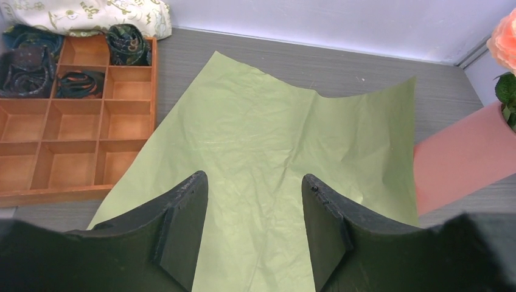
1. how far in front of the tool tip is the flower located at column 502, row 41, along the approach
14.2 cm
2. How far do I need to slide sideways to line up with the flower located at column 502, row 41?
22.2 cm right
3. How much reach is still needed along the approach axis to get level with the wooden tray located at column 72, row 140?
20.8 cm
